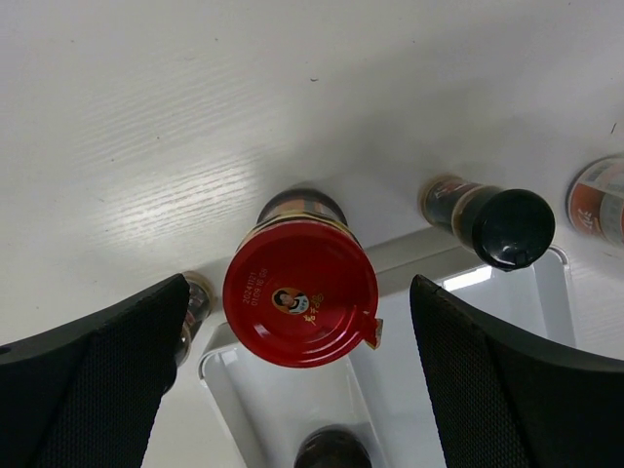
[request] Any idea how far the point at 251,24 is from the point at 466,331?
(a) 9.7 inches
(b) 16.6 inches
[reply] a
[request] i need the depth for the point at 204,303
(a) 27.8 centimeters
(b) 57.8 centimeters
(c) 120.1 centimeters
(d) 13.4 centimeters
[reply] a
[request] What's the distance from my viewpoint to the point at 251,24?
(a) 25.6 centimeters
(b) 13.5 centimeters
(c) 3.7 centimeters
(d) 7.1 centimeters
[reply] a
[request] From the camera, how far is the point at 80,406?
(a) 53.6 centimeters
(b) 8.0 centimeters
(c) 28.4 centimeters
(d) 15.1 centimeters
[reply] b
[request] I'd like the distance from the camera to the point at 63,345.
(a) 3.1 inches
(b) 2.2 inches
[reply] a
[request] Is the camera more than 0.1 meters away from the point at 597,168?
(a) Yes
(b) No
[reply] a
